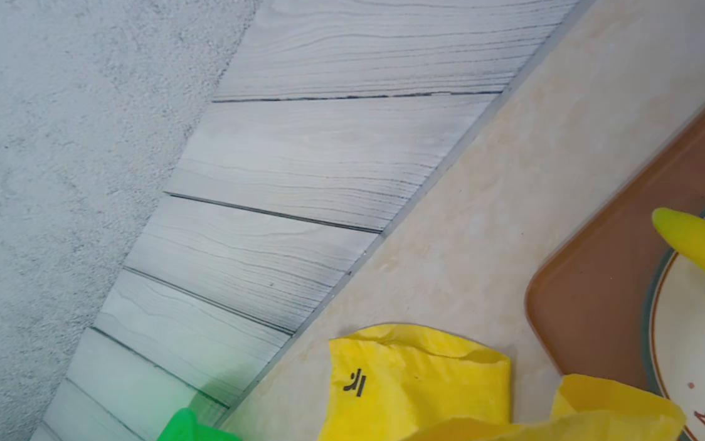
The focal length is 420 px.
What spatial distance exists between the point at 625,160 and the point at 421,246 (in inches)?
9.53

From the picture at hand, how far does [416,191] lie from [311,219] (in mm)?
144

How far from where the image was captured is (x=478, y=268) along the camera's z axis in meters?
0.42

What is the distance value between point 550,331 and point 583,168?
0.470ft

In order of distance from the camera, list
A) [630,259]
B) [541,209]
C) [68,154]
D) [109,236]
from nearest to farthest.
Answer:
[630,259]
[541,209]
[68,154]
[109,236]

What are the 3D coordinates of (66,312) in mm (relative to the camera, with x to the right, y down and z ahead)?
(-377, 120, 633)

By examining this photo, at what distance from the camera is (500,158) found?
45.0cm

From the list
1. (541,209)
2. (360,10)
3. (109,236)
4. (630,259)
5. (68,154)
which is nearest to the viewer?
(630,259)

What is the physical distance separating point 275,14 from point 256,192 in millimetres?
192

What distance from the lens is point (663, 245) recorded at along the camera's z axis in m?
0.28

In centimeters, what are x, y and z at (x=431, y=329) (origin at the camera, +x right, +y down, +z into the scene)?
(8.7, 11.0, 43.7)

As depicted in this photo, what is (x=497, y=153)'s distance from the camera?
1.497ft

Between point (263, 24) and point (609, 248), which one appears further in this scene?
point (263, 24)

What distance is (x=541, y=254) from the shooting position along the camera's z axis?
1.211 feet

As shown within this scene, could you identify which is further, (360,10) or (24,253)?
(24,253)

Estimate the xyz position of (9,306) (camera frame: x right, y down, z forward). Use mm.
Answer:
(-425, 107, 606)

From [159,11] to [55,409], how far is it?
1.997 feet

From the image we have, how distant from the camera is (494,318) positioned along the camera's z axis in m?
0.39

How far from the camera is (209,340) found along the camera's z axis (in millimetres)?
687

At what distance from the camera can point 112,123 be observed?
19.88 inches

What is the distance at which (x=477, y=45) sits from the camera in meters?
0.46

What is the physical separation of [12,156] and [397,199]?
40.8 cm

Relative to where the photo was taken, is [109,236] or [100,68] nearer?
[100,68]
